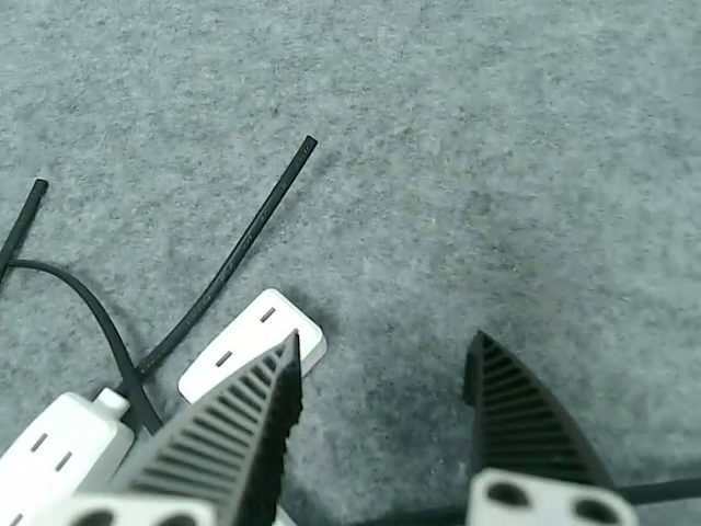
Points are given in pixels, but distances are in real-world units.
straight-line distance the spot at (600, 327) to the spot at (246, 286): 0.141 metres.
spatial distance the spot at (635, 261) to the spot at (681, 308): 0.024 metres.
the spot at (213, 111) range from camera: 0.250 metres.
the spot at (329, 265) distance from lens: 0.209 metres.
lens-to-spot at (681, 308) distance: 0.190 metres.
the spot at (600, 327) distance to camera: 0.189 metres.
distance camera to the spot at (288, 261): 0.211 metres.
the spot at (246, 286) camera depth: 0.207 metres.
